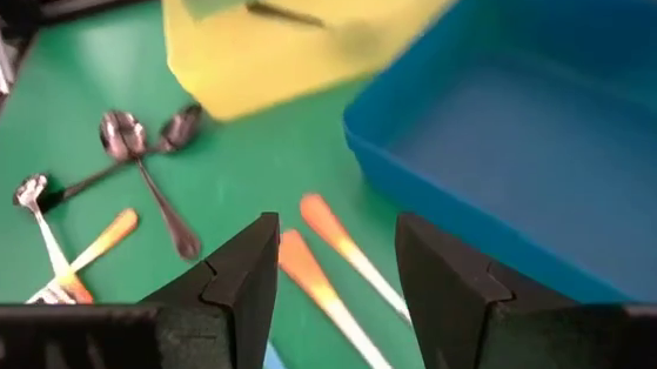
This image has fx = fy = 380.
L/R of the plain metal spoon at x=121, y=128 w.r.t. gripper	Left.
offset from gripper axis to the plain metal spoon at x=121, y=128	164mm left / 32mm down.
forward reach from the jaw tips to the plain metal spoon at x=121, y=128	227mm.
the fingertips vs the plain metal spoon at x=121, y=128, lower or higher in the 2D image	Lower.
